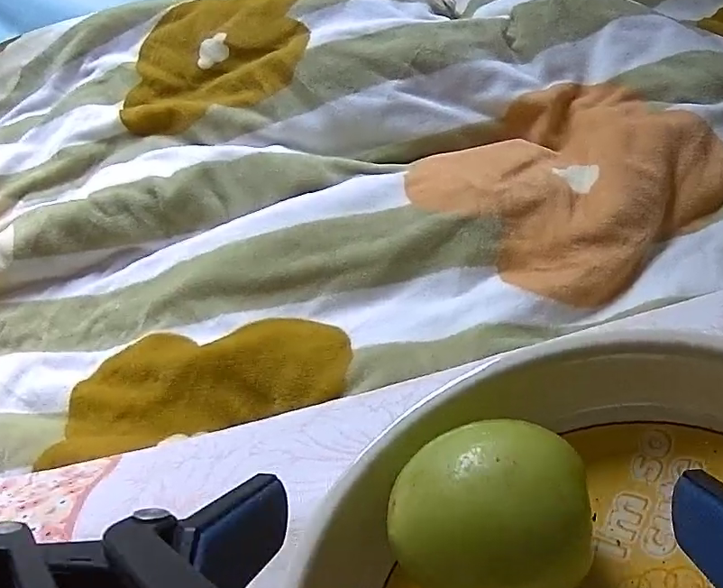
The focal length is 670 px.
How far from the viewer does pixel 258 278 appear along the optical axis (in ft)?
1.807

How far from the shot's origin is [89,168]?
739 millimetres

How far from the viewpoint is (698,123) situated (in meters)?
0.532

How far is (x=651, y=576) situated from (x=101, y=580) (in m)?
0.153

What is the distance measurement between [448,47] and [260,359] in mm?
368

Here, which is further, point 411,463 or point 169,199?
point 169,199

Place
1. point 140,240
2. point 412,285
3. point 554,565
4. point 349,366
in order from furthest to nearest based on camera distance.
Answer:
point 140,240 → point 412,285 → point 349,366 → point 554,565

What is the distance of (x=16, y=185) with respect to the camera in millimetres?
747

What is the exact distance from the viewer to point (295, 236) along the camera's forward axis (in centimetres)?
55.8

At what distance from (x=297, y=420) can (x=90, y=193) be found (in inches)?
19.99

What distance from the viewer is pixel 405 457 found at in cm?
19.2

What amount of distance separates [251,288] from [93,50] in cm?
56.5

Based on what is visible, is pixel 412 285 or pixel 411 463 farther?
pixel 412 285

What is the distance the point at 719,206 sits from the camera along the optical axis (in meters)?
0.500

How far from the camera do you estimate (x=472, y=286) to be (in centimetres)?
49.8

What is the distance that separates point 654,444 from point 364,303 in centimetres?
33.2

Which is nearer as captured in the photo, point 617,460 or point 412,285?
point 617,460

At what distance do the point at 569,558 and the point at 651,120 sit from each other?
49.6 cm

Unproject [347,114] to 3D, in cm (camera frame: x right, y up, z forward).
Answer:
(-1.7, 17.6, 65.0)

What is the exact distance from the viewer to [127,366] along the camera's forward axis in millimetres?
543

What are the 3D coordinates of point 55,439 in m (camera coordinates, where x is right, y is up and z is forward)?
(-0.260, -0.116, 0.513)

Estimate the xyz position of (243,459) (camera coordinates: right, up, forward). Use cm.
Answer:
(-4.7, -6.3, 25.5)

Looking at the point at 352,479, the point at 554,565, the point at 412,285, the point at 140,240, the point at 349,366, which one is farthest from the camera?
the point at 140,240
